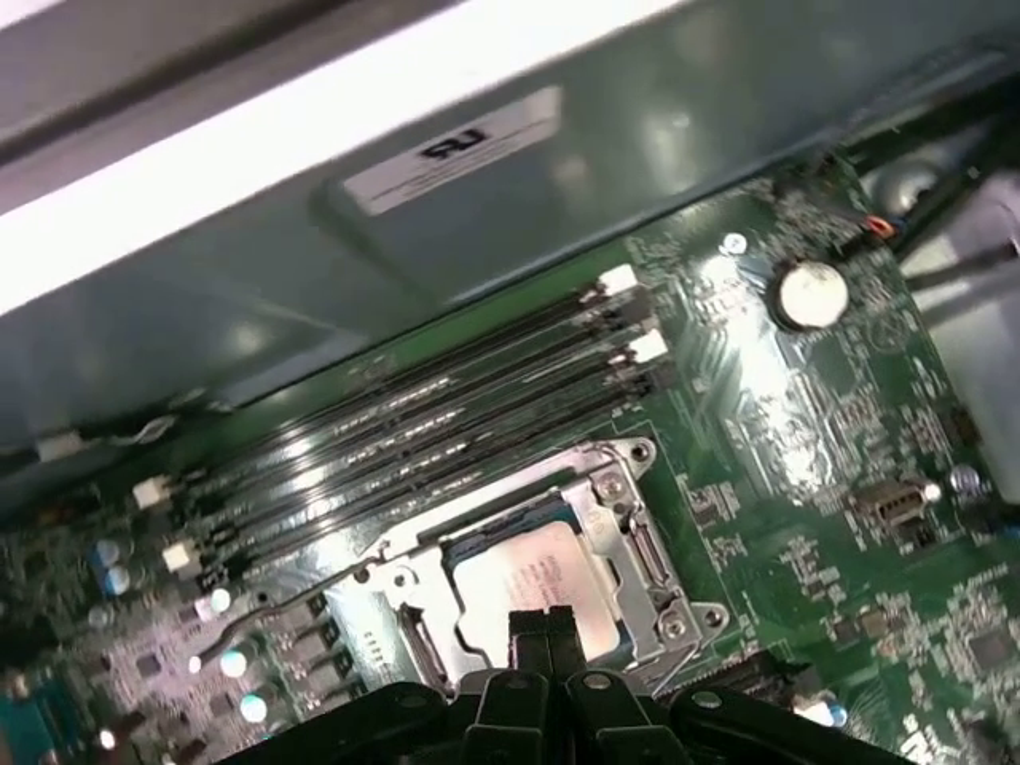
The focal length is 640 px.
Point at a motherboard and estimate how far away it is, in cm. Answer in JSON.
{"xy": [698, 437], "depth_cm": 19.4}
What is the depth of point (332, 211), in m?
0.086
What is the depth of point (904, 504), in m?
0.180
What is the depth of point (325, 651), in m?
0.191
